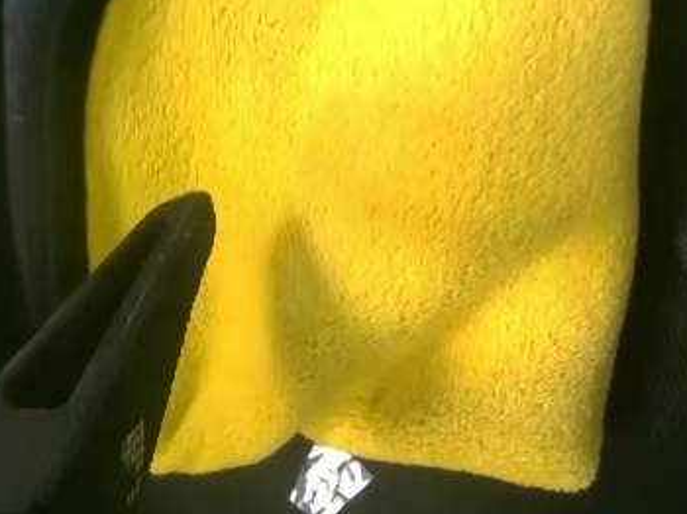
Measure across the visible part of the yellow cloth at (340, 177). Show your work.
Actual size ≈ 12.9 cm
Endpoints: (87, 166), (636, 190)
Size in pixels = sqrt((636 - 87)^2 + (190 - 166)^2) = 550 px
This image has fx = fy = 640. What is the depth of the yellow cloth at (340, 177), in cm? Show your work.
Depth = focal length * actual size / size in pixels = 640 * 12.9 / 550 = 15.0 cm
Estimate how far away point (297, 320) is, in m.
0.145
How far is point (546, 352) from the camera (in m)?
0.136
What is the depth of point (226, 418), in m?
0.155
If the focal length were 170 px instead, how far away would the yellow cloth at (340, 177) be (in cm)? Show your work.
Depth = focal length * actual size / size in pixels = 170 * 12.9 / 550 = 4.0 cm
